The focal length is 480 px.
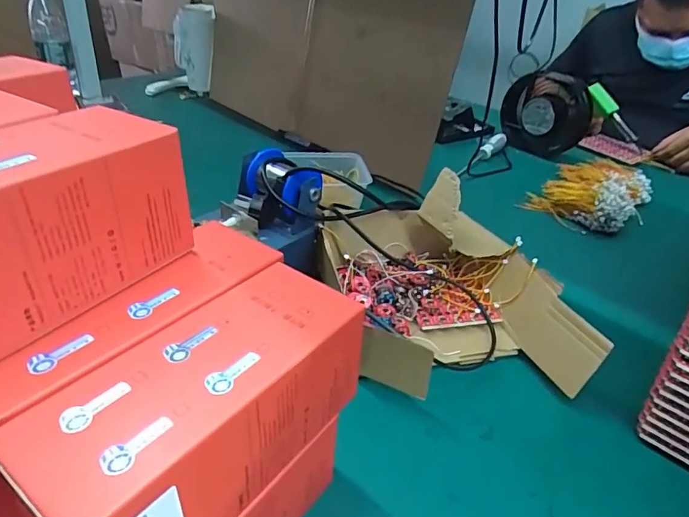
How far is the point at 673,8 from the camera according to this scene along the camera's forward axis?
888mm

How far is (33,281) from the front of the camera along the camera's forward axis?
9.59 inches

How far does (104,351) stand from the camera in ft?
0.841

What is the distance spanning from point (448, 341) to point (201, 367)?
0.314 metres

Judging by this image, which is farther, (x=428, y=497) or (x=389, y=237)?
(x=389, y=237)

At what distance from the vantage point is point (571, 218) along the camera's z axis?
75.0 cm

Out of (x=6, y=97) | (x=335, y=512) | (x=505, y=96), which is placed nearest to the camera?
(x=6, y=97)

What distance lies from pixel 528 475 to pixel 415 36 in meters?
1.024

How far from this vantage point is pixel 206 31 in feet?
3.285

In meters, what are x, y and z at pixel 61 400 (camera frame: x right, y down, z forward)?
(-0.133, 0.067, 0.226)

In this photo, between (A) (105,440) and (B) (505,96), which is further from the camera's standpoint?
(B) (505,96)

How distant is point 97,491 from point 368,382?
29.0 centimetres

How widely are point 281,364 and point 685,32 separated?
102.6 centimetres

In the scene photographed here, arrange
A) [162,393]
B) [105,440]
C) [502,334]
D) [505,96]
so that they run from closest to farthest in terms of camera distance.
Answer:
[105,440] → [162,393] → [502,334] → [505,96]

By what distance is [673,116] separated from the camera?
1.021 m

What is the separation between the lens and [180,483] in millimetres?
212

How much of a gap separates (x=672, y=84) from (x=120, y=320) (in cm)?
115.9

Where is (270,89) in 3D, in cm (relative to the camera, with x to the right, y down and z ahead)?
(-21.2, -48.2, 136.8)

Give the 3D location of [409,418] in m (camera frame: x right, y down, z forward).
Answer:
(0.059, 0.144, 0.432)

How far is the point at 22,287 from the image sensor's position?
0.788 feet

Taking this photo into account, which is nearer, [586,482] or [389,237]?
[586,482]

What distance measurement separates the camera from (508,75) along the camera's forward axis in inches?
35.96

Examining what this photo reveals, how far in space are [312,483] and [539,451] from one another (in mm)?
205
